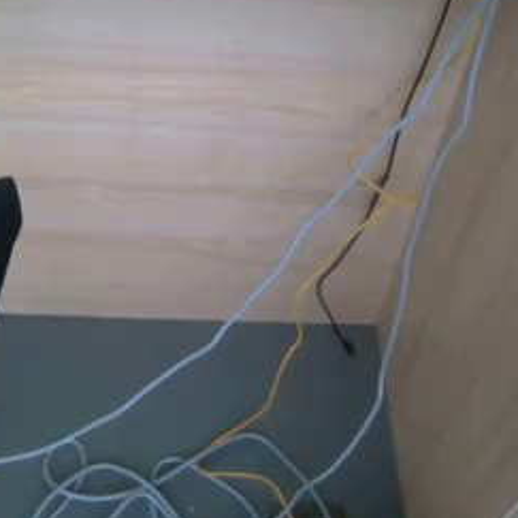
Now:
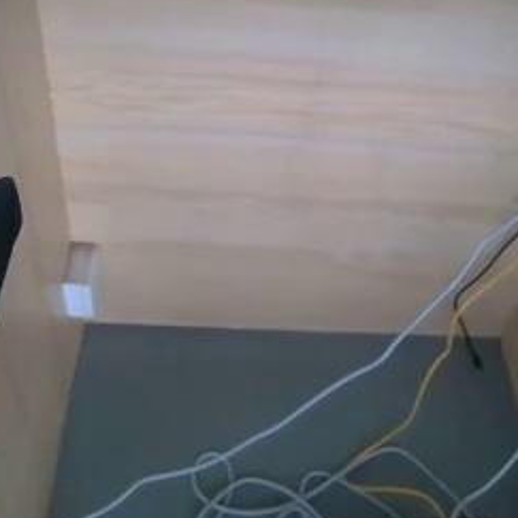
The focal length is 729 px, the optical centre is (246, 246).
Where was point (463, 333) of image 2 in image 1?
[329, 320]
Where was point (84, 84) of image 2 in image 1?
out of view
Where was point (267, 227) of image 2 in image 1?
[117, 212]
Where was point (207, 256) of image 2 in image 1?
[65, 243]
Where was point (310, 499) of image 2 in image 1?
[159, 485]
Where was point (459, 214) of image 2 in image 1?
[307, 199]
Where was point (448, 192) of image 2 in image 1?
[291, 177]
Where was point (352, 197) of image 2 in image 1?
[195, 182]
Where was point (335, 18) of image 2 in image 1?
[136, 0]
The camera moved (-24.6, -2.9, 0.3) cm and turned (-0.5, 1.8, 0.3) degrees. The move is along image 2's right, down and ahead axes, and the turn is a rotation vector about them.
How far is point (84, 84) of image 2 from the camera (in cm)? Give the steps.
In image 1: out of view, so can't triangulate
Depth ≈ 84.2 cm
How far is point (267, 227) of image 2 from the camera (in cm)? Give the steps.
In image 1: (117, 212)
Lens distortion: small
Corrected for the turn = (117, 212) rotated by (0.5, -1.8, -0.3) degrees = (93, 206)
Shift in x = 93 - 267 = -174 px
Pixels from centre = 93 - 246 = -153 px
Depth = (focal length × move right - pixels from centre × move ahead) / shift = (729 × (-24.6) - (-153) × 0.3) / (-174) = (-17933.4 - (-45.9)) / (-174) = -17887.5 / (-174) = 102.8 cm
